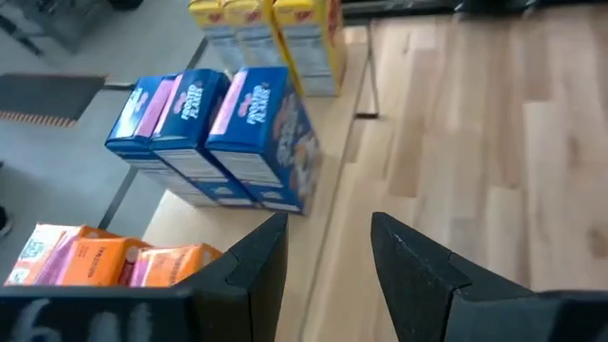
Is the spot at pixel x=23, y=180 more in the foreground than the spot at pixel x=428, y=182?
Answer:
no
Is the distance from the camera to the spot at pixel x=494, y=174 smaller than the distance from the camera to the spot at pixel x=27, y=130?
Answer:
yes
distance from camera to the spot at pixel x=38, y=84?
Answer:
approx. 2.7 m
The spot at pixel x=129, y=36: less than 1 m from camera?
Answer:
no
